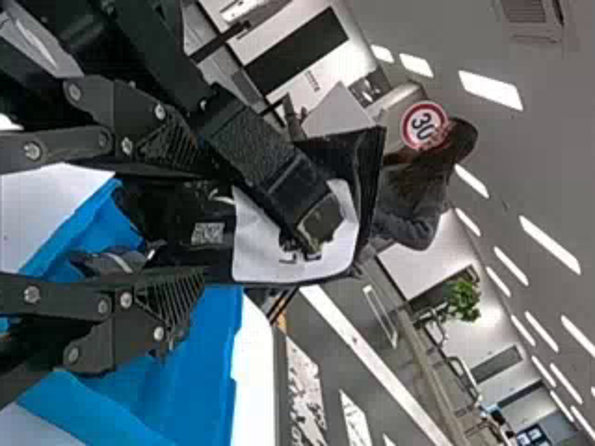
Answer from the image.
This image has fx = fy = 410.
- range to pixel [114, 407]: 0.31 meters
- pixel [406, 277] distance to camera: 7.01 meters
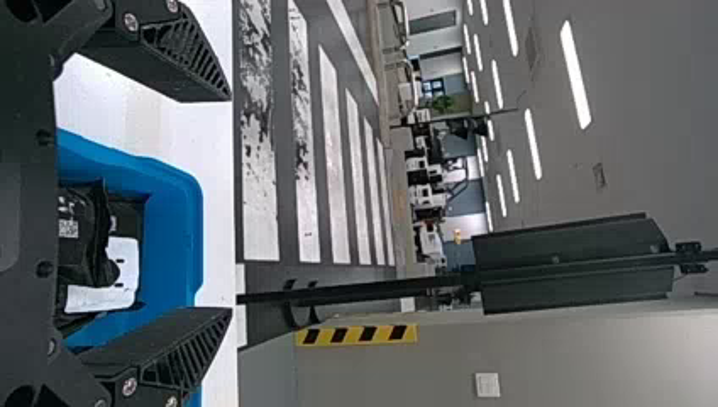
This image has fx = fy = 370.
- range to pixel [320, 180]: 3.28 meters
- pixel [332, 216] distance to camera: 3.47 meters
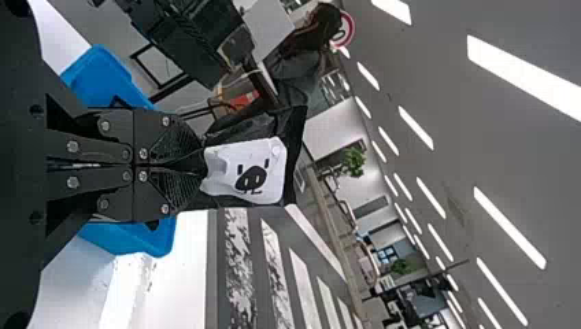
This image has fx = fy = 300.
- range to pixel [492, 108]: 2.99 meters
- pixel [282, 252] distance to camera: 3.21 meters
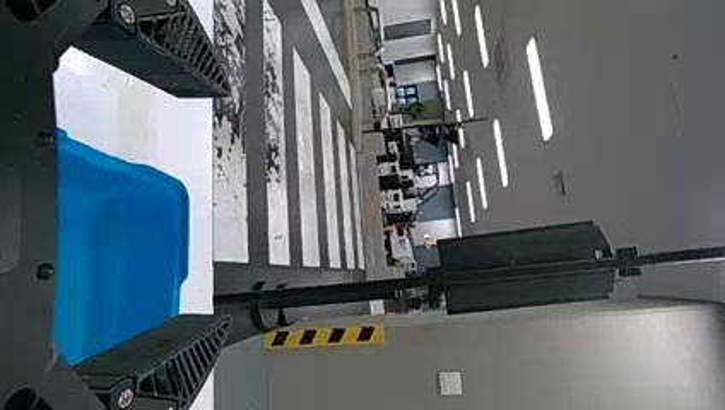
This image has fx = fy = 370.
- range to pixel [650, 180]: 2.59 meters
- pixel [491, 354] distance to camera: 2.16 meters
